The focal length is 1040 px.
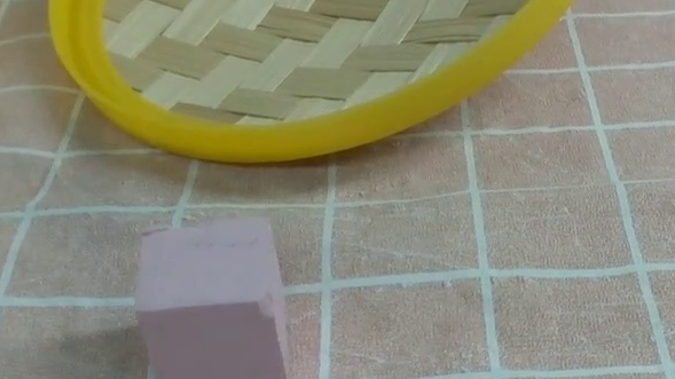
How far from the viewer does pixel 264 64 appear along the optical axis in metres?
0.404

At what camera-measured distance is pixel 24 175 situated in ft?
1.227

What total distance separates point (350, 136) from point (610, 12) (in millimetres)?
146

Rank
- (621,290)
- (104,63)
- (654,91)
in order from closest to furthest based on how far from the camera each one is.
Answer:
(621,290)
(654,91)
(104,63)

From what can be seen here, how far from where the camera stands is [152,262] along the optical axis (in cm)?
27.9

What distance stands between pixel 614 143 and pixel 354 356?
12.9 centimetres

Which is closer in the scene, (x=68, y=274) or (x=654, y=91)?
(x=68, y=274)

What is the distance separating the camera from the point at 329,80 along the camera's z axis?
0.383 metres

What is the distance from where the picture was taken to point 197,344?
0.272 meters

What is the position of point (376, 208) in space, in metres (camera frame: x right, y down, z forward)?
(0.013, 0.006, 0.341)

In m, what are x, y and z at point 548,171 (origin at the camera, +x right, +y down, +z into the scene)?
(0.071, -0.007, 0.348)

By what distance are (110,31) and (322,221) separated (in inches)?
5.75

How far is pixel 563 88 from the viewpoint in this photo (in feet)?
1.272

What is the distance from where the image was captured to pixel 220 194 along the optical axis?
357 mm

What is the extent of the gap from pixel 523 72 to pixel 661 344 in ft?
0.490

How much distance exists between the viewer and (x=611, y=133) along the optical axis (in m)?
0.361

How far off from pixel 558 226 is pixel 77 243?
152 mm

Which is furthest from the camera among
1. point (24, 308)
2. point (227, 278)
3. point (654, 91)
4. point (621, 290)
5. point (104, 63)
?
point (104, 63)

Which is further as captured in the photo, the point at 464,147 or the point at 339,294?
the point at 464,147

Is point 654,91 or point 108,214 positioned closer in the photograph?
point 108,214

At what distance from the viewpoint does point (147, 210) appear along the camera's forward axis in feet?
1.154

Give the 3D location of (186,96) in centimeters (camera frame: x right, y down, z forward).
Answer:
(-5.5, -3.4, 39.7)

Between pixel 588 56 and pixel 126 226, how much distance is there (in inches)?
7.35
